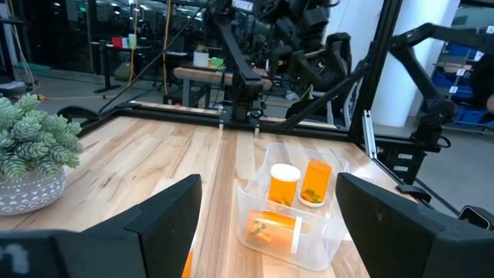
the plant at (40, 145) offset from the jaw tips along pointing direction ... 0.185 m
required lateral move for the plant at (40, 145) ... Left
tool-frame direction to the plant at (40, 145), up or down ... Down
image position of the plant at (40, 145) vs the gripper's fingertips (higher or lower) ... Higher
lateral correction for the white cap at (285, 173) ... Right
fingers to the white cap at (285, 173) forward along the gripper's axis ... 0.248 m
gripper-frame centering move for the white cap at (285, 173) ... 0.046 m to the right / 0.121 m down
